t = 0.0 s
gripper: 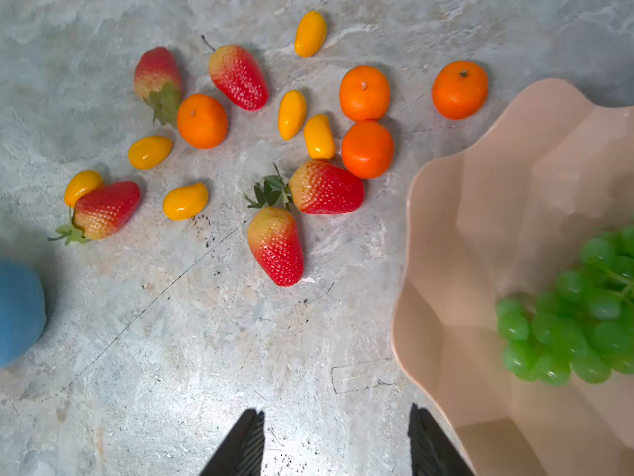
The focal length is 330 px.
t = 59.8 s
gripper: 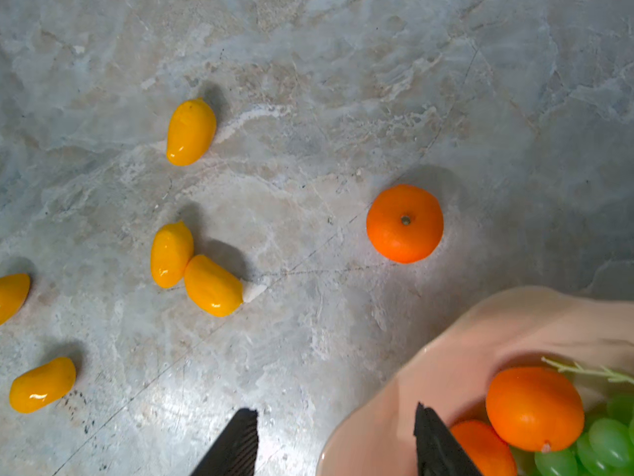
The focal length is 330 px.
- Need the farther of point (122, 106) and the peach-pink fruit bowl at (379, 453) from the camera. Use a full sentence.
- Looking at point (122, 106) and the peach-pink fruit bowl at (379, 453), the one further back is point (122, 106).
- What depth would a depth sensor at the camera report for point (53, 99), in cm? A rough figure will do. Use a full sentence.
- The estimated depth of point (53, 99) from the camera is 23 cm.
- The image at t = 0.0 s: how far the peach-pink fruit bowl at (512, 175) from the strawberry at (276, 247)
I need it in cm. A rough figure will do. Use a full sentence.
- The Euclidean distance from the peach-pink fruit bowl at (512, 175) to the strawberry at (276, 247) measures 18 cm.
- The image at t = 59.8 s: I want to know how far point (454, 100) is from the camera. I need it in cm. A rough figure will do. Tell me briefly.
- The z-distance from the camera to point (454, 100) is 20 cm.
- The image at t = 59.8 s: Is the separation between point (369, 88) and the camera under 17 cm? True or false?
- false
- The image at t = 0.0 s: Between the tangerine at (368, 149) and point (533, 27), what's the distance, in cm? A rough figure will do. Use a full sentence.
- As the crow flies, the tangerine at (368, 149) to point (533, 27) is 18 cm.
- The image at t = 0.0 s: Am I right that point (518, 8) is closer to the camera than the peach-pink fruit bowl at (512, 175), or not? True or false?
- false
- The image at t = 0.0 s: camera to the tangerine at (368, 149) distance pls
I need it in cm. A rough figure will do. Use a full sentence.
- From the lens, the tangerine at (368, 149) is about 26 cm away.
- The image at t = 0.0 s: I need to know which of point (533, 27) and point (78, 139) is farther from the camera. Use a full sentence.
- Measured from the camera, the farther of point (533, 27) and point (78, 139) is point (78, 139).
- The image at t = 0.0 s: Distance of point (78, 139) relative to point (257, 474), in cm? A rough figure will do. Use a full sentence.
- The segment joining point (257, 474) and point (78, 139) has a length of 36 cm.
